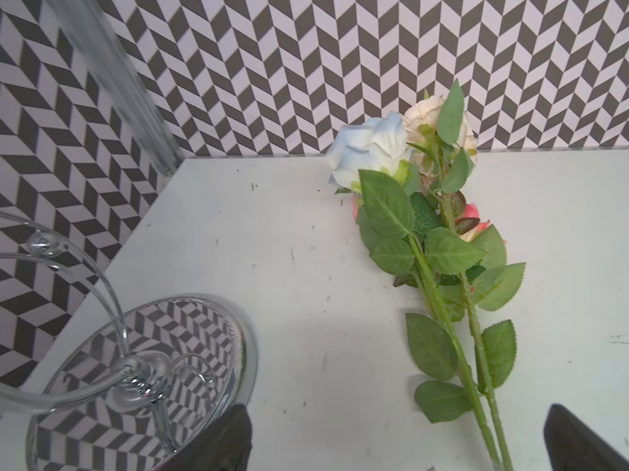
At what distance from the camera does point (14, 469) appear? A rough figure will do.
About 26 cm.
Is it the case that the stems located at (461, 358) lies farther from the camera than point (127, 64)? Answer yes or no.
No.
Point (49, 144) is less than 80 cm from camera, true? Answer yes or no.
Yes.
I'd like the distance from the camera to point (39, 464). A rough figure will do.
About 23 cm.
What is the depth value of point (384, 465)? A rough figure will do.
About 20 cm.
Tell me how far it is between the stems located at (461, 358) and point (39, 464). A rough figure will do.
About 29 cm.
